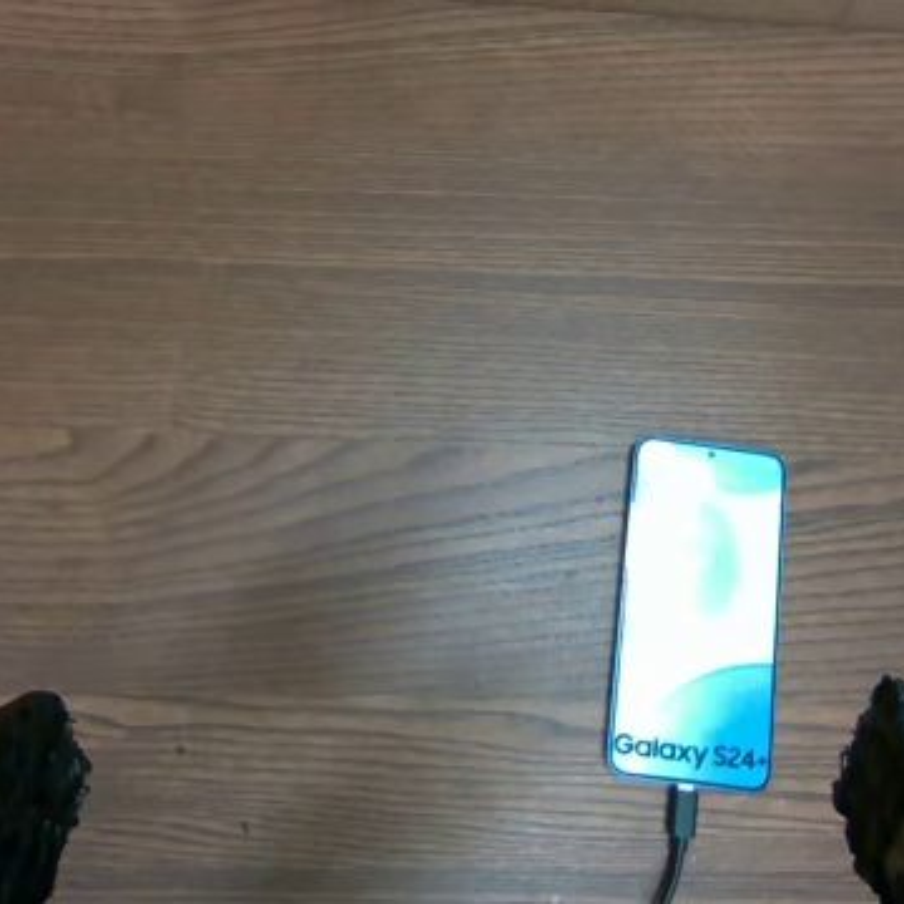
1. Measure the phone at (706, 513) for me, longest side.
A) 156mm B) 72mm C) 33mm
A)
2. Find the true width of the phone at (706, 513).
A) 109mm B) 74mm C) 161mm D) 237mm
B)
3. What depth does the camera see the phone at (706, 513) at?
A) 760mm B) 393mm
B)
